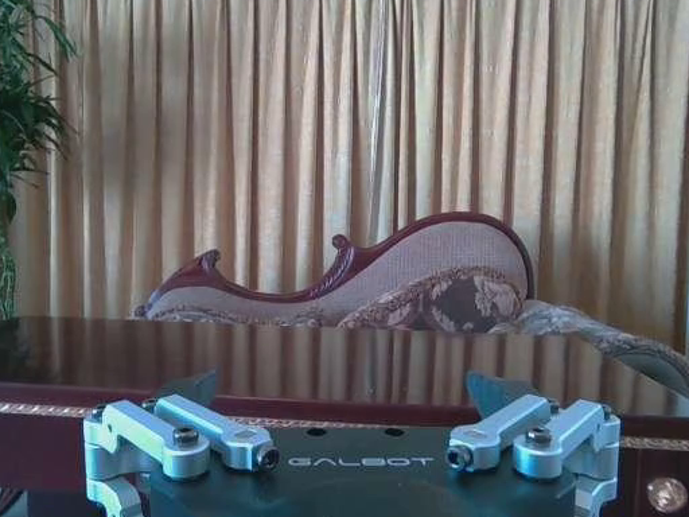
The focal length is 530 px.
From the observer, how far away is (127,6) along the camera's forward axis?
108.54 inches

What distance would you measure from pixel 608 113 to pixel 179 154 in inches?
88.70

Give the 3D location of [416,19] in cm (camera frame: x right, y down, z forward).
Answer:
(37.2, -124.3, 275.4)

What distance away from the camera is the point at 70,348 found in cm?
87.2

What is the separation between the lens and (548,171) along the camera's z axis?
279.8 cm

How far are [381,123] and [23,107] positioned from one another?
5.468ft

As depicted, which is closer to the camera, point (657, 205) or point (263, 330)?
point (263, 330)

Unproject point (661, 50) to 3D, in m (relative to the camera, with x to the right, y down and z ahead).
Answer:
(1.608, -1.059, 2.748)

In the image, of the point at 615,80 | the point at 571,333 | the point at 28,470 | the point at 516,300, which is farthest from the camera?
the point at 615,80

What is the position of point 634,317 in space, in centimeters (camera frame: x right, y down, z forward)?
(151.1, 30.6, 281.2)

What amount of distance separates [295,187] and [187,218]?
0.615 metres

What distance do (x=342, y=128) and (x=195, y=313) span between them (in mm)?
1276

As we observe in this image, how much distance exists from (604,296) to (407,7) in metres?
1.813

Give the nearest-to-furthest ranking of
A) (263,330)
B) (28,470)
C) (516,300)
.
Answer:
(28,470) < (263,330) < (516,300)

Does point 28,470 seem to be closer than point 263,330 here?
Yes

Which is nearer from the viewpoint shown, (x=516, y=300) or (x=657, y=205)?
(x=516, y=300)

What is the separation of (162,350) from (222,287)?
1436 millimetres

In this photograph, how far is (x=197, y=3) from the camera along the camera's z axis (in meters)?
2.750

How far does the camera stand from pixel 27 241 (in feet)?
9.338

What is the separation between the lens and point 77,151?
281.3 cm

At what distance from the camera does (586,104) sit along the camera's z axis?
277.5 cm

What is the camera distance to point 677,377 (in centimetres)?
138.0

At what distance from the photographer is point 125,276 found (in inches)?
113.04
